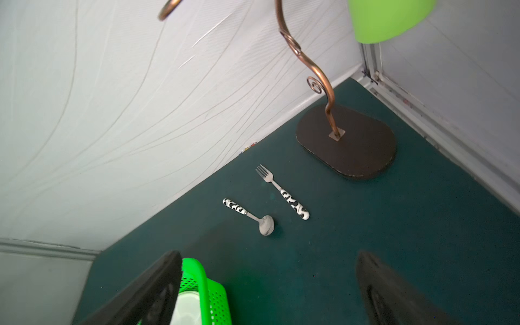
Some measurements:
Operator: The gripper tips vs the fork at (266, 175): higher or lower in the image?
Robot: Lower
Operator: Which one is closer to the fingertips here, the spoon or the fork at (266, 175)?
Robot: The spoon
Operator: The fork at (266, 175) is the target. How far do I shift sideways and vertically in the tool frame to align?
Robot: Left by 0.4 cm, down by 15.2 cm
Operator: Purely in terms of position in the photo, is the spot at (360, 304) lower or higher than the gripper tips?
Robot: Lower
